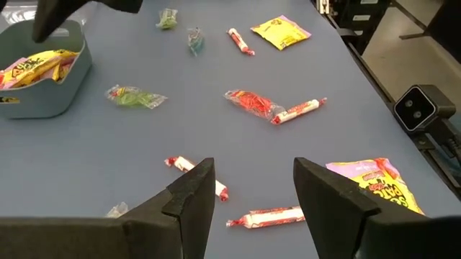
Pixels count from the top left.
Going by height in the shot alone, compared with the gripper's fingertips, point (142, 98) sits higher.
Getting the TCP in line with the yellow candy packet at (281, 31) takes 7.9 centimetres right and 8.4 centimetres up.
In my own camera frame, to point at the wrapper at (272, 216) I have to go down.
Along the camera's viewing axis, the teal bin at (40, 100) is 27.4 centimetres out.
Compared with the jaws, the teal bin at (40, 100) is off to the left.
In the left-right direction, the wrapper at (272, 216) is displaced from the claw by 2.7 centimetres right.
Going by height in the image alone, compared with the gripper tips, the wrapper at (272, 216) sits lower.
